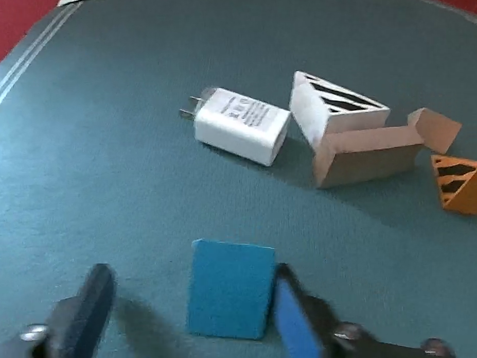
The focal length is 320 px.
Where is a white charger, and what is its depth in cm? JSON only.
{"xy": [241, 131], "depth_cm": 15.0}
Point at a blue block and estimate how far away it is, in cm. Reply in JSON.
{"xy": [229, 291], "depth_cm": 10.5}
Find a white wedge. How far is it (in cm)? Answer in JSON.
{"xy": [336, 111], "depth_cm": 14.0}
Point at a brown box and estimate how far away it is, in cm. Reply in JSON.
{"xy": [367, 159], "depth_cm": 13.3}
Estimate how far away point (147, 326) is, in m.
0.115
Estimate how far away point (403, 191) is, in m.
0.144
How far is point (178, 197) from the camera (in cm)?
15.2
